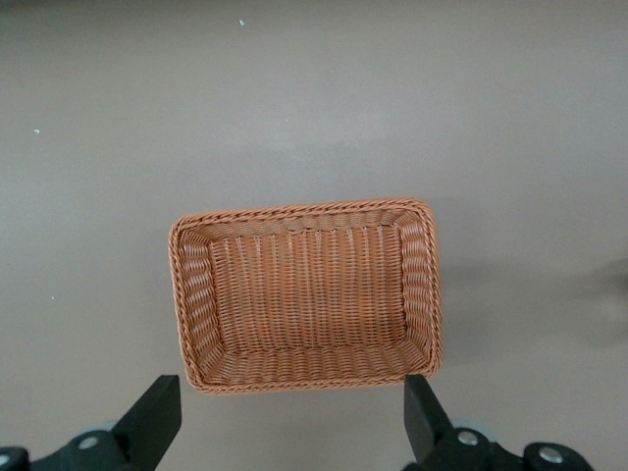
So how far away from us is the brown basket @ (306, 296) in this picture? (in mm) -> 548mm, roughly.
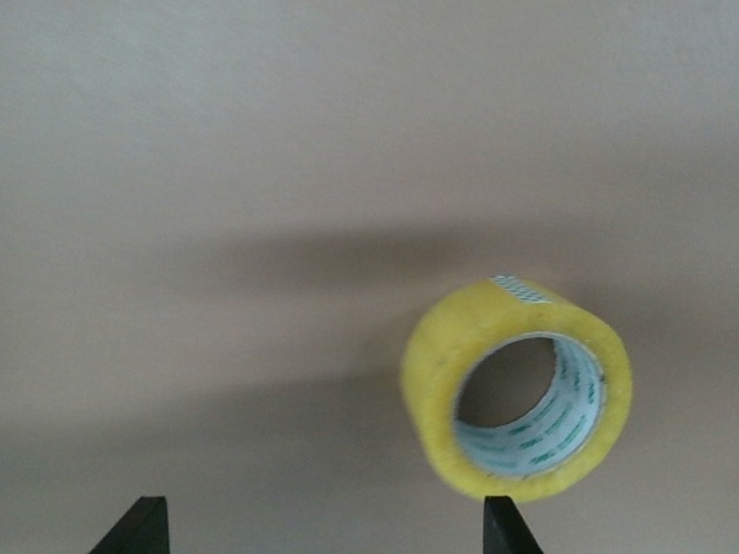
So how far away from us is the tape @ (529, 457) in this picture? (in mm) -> 281mm, roughly.
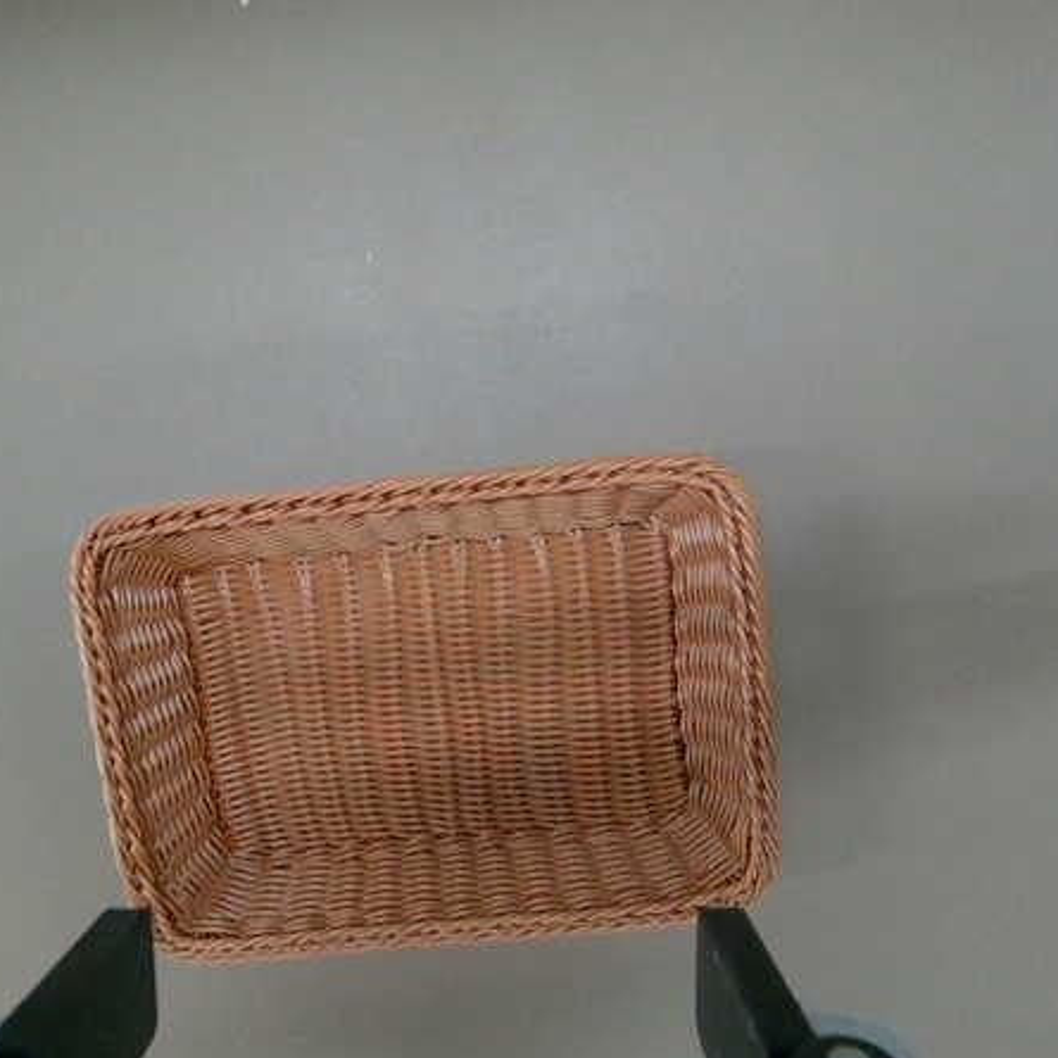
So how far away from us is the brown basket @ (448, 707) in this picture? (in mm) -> 522mm, roughly.
